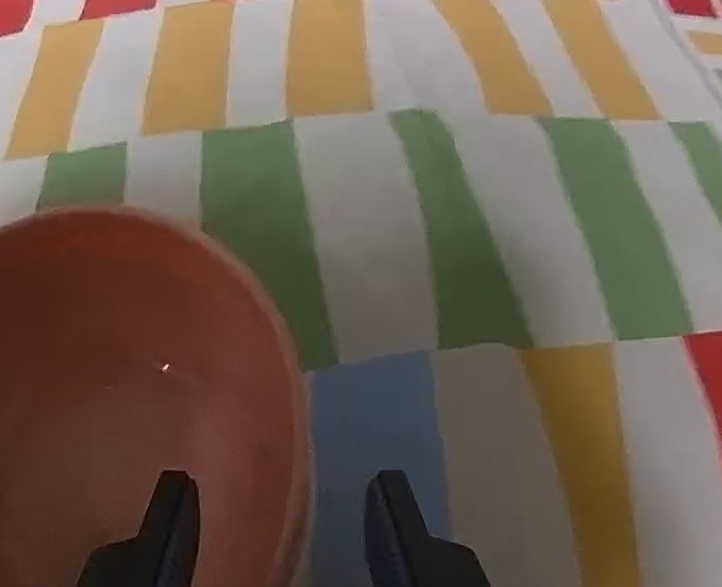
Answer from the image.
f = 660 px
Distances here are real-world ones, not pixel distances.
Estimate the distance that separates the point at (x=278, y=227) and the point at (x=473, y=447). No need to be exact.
103 millimetres
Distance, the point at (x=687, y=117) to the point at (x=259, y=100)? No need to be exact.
205 millimetres
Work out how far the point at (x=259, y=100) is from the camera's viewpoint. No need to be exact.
271 millimetres
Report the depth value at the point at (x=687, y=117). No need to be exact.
287 millimetres
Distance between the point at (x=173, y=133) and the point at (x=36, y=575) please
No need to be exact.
182 millimetres
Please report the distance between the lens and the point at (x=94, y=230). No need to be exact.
148 millimetres
